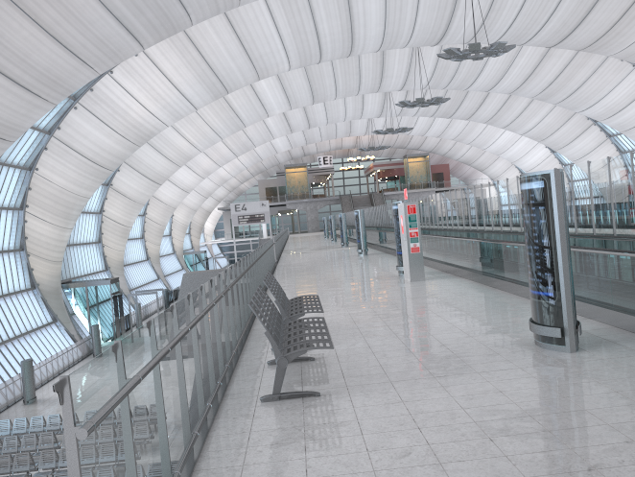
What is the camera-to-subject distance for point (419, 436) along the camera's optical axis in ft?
19.6

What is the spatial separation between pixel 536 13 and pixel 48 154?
28.1 meters

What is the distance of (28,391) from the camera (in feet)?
120

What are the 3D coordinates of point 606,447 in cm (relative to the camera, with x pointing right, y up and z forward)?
(180, -130, 525)

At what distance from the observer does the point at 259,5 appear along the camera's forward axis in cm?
4381

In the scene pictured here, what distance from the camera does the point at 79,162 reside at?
47.8 metres

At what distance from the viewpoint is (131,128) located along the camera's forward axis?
48.4 meters

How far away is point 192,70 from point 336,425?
41976 millimetres

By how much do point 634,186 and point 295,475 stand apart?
9.37 meters

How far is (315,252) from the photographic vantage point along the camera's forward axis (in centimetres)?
4277

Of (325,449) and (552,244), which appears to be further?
(552,244)

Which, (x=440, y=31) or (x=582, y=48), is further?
(x=582, y=48)

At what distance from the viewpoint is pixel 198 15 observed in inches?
1307

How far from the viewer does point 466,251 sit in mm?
18969

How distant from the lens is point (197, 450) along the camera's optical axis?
616cm

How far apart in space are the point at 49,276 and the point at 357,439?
4665 cm

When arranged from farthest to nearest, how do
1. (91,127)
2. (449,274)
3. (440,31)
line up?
(440,31) > (91,127) > (449,274)

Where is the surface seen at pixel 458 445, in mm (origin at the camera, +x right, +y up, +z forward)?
(935, -1375, 5643)

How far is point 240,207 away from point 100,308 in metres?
22.7

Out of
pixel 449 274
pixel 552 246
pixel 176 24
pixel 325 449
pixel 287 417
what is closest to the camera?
pixel 325 449

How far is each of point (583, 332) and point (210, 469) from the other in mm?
5596

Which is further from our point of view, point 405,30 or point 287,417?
point 405,30

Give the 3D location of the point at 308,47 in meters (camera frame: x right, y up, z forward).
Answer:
(-0.51, 10.92, 48.50)
